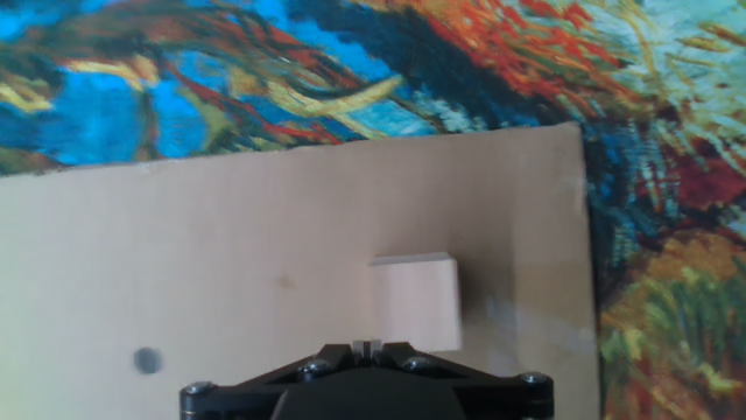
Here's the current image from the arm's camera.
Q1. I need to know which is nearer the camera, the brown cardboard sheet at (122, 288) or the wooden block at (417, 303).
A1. wooden block

